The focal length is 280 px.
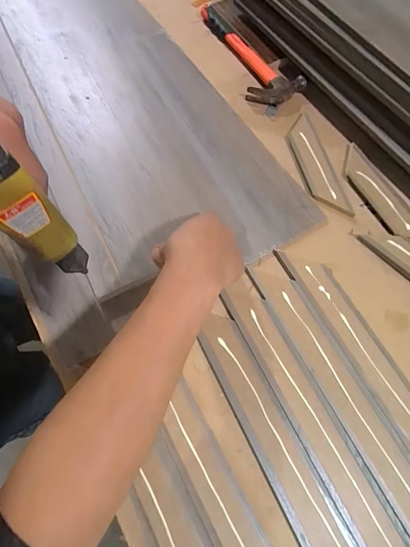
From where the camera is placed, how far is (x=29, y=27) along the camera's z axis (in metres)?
0.466

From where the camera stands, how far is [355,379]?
1.009 ft

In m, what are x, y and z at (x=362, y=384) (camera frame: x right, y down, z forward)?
(0.170, 0.120, 0.306)

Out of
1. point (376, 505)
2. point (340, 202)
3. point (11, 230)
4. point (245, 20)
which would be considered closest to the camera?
point (11, 230)

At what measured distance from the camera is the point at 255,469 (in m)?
0.281

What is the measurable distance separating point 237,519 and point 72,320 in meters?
0.259

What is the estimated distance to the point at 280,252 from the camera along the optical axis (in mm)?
361

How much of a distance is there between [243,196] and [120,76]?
0.279 meters

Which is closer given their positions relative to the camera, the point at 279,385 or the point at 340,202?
the point at 279,385

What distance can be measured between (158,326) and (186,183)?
24.2 cm

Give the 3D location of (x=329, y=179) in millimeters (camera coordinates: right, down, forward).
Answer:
(180, -136, 410)

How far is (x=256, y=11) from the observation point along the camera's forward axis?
483 millimetres

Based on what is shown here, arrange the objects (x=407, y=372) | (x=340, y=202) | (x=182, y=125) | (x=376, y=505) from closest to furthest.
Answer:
1. (x=376, y=505)
2. (x=407, y=372)
3. (x=340, y=202)
4. (x=182, y=125)

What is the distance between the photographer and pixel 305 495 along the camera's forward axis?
26.6cm

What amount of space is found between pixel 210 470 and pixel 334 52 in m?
0.553

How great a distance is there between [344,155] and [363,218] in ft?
0.364

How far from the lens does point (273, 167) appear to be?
1.376ft

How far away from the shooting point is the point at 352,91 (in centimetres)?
41.6

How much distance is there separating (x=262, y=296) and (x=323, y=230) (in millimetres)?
130

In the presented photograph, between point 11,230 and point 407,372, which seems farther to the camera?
point 407,372

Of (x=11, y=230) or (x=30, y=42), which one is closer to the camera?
(x=11, y=230)

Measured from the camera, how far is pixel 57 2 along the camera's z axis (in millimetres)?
494

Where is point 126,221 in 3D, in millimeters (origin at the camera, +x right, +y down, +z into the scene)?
(-97, -64, 349)
